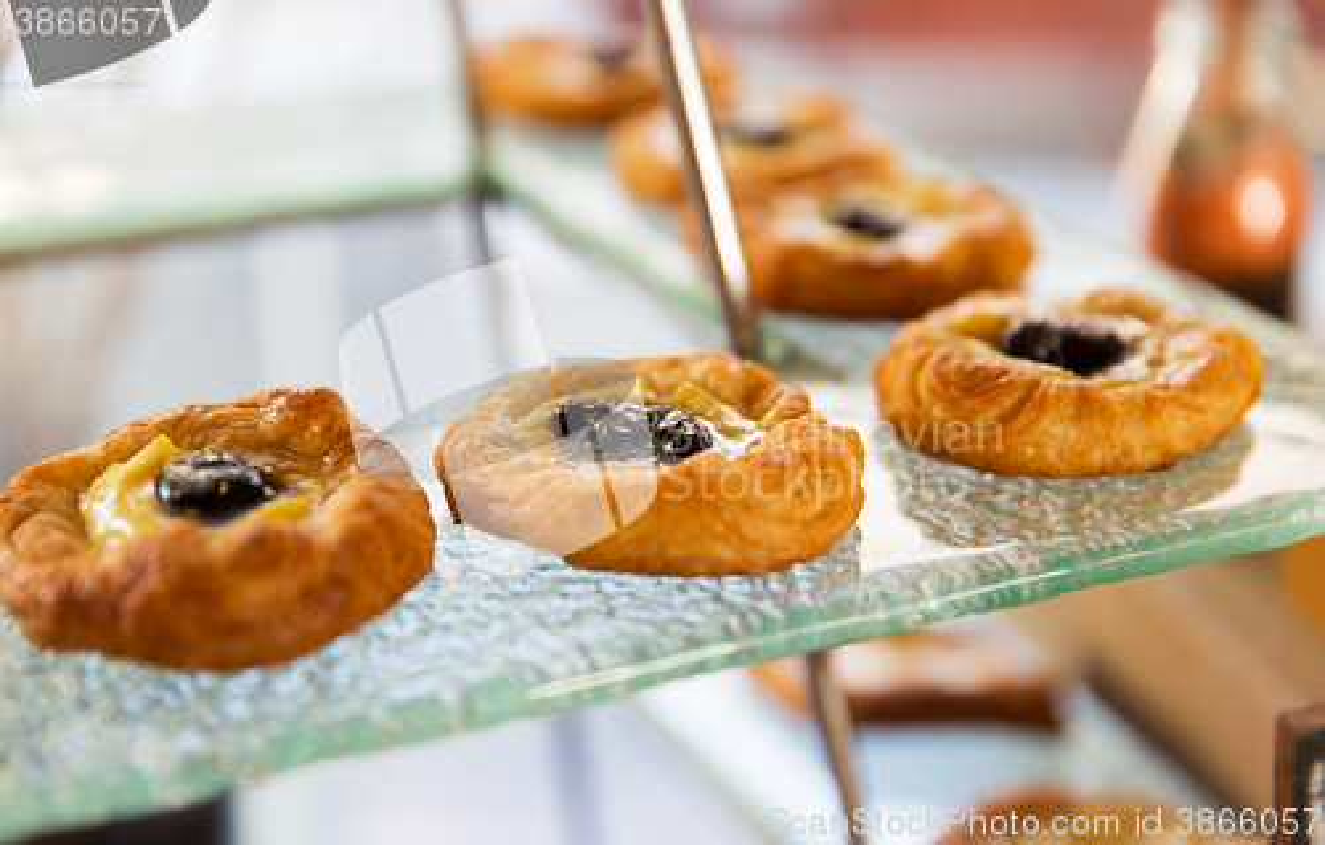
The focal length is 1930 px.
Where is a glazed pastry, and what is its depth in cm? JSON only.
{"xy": [658, 464], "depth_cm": 40.1}
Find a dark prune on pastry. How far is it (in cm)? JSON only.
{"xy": [626, 433], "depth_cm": 40.7}
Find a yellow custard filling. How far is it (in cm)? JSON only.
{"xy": [141, 504], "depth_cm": 37.7}
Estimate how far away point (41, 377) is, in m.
0.489
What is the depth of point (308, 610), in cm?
36.3
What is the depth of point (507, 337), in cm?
42.9
